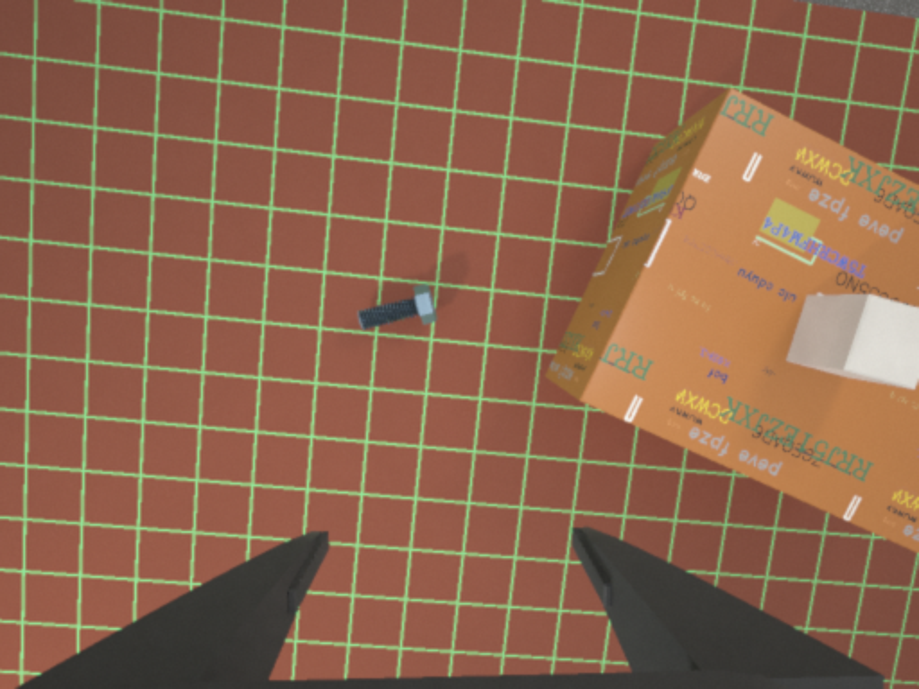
**What's the fingertip-to-target distance if the target is the block seen at (858, 338) (inches)? Reply in plain English.**
8.8 inches from the fingertips.

**how much sideways and how much vertical for the gripper to target the spot at (94, 149)
In inches, please. Reply in plain English.**
Move 10.1 inches to the left and 7.7 inches up.

**To center the gripper on the spot at (528, 318), go left or right? Reply in plain English.**
Going by the photo, right.

**Determine the lateral and vertical displacement of the end effector required to align it with the bolt in the gripper's own frame. In inches, please. Reply in plain English.**
Approximately 1.4 inches to the left and 3.1 inches up.

**How much lateral travel brings the tool tip in line with the box seen at (736, 305) (inches)? Reply in plain English.**
That's 6.5 inches to the right.

**2.3 inches forward along the gripper axis — would that still leave it short of the box seen at (736, 305)?**
yes

**what depth is the bolt at
In inches, please. Reply in plain English.**
About 12.6 inches.

**Move the end effector until it points at the spot at (490, 203) — how far in each direction, sideways and vertical (inches)? Reply in plain English.**
1.2 inches to the right and 6.3 inches up.

